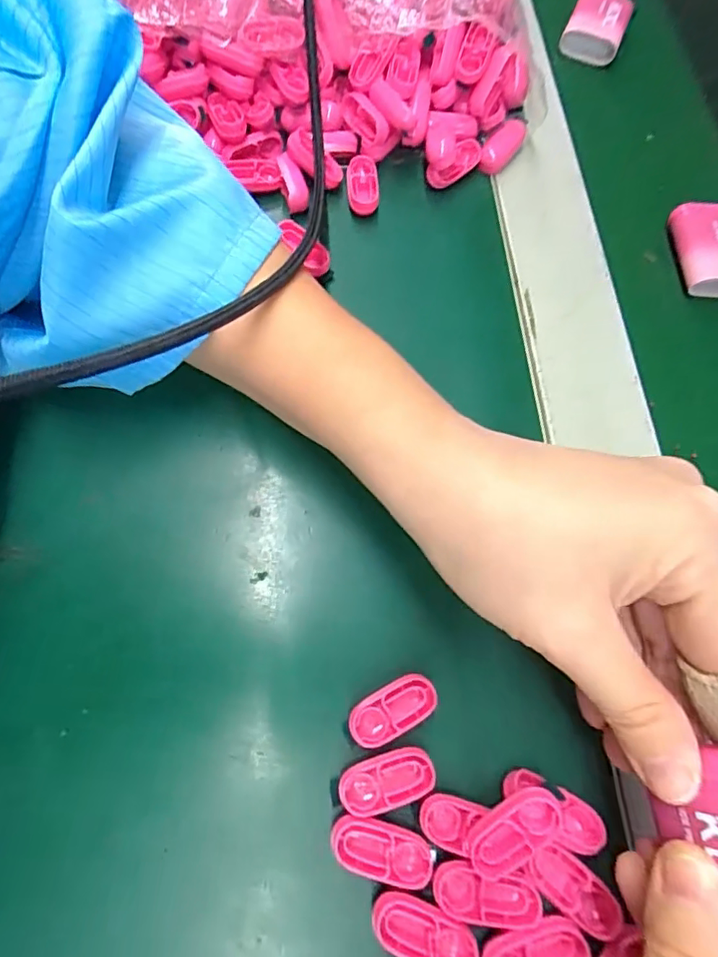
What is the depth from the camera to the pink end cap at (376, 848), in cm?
18.3
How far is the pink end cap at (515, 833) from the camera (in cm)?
17.8
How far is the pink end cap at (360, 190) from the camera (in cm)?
28.8
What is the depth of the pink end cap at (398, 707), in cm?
19.9
